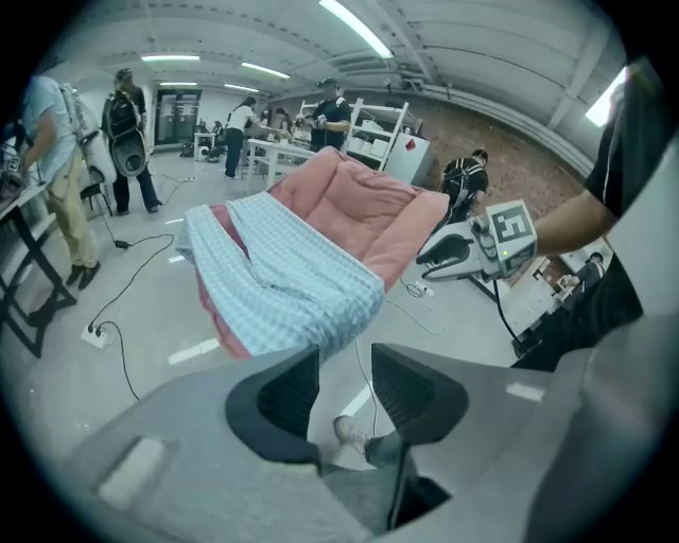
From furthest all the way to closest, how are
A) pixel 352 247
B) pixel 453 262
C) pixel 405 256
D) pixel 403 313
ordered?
pixel 403 313 → pixel 352 247 → pixel 405 256 → pixel 453 262

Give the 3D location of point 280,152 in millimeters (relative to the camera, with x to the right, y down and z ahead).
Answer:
(-601, -1101, 1319)

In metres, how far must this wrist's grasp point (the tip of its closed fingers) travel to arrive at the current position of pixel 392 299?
1.33

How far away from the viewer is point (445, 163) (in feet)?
7.27

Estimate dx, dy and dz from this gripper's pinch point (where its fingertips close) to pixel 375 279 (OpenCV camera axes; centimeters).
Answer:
(7.3, -1.8, 28.4)

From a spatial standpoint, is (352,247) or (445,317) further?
(445,317)

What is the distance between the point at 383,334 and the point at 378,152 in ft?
9.04

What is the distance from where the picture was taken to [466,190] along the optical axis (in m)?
1.21

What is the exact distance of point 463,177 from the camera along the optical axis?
1.19 m

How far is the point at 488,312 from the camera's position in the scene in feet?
5.72

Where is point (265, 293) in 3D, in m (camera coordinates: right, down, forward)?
(-0.168, 0.061, 0.330)

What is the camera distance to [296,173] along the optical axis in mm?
651

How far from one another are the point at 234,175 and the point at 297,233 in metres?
3.25

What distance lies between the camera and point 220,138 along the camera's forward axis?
3.44 metres

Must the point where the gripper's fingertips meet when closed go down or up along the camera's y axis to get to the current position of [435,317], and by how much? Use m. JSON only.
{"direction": "down", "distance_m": 0.433}

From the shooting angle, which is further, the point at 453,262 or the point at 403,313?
the point at 403,313

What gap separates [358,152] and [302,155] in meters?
1.63

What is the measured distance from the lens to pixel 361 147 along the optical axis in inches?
100.90

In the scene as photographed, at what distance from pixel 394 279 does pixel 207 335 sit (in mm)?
926

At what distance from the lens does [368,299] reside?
1.207 feet

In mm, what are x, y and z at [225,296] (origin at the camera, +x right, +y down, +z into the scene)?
(-254, 68, 302)

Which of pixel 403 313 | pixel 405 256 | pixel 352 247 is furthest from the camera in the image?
pixel 403 313

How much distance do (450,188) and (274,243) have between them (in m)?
1.71

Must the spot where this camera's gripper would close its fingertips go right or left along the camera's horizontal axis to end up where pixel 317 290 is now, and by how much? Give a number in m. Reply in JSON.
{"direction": "left", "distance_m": 0.064}

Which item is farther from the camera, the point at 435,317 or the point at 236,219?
the point at 435,317

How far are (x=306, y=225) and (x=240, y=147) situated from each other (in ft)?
10.37

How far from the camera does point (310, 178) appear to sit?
0.67 meters
